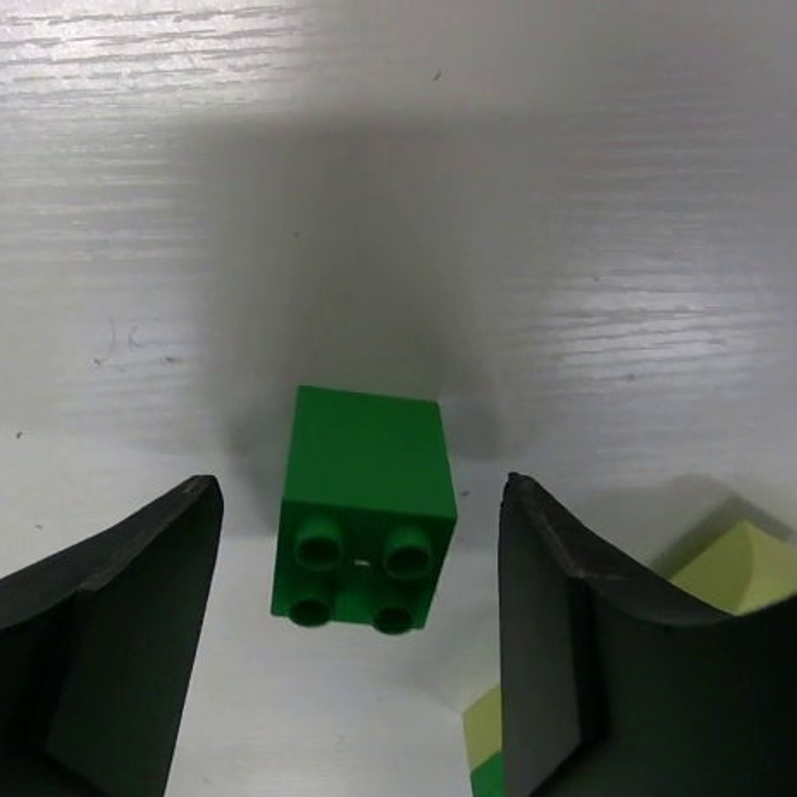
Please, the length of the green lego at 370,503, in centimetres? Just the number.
4.8
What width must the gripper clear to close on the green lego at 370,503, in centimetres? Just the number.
3.1
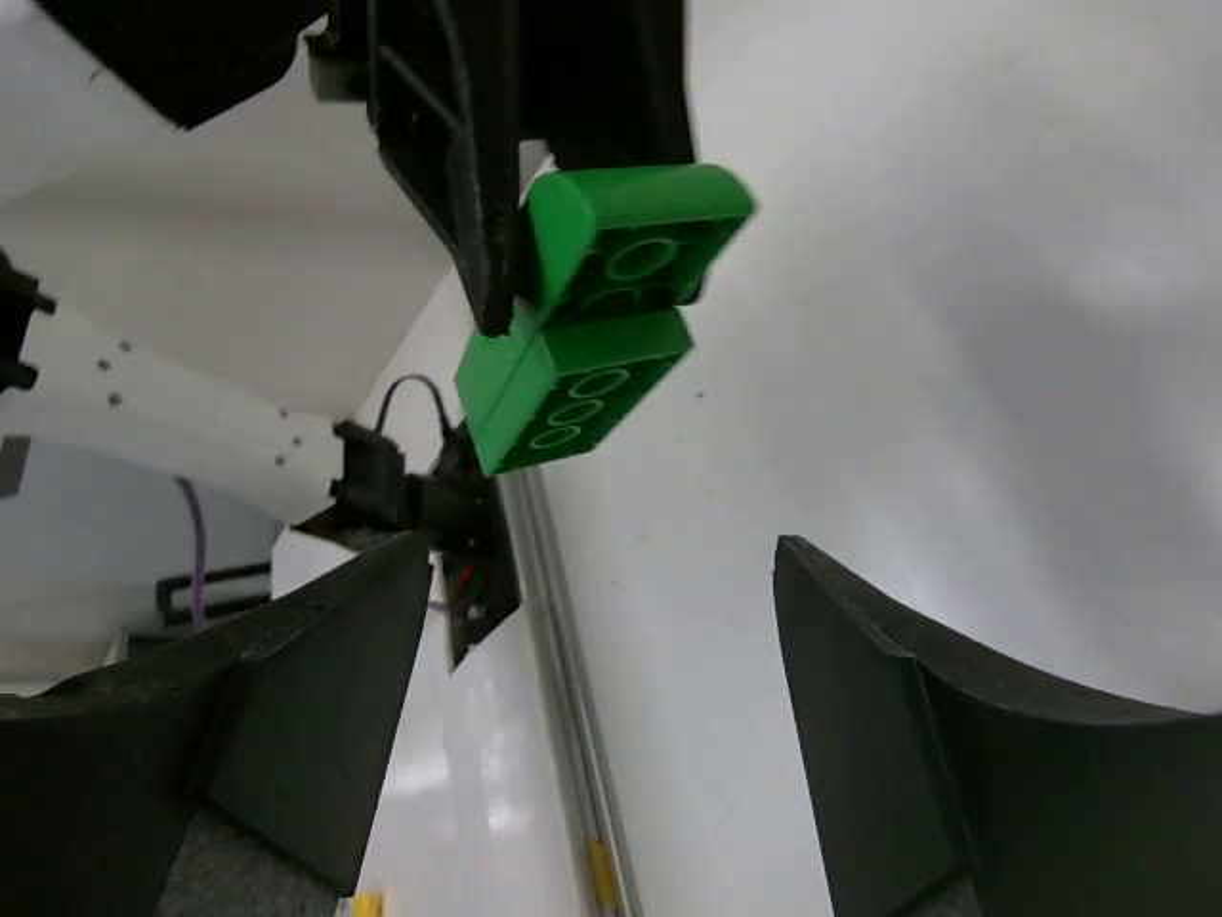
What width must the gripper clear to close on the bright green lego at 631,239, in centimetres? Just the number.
3.5
